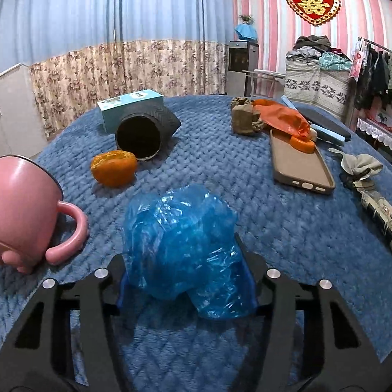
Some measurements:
far object the orange peel seen at (114, 168) vs the blue blanket seen at (217, 157) ... blue blanket
depth at the brown phone case seen at (298, 160) (centimetres) ... 20.8
closest between the black cylinder seen at (148, 133) and the crumpled blue plastic bag seen at (184, 241) ... crumpled blue plastic bag
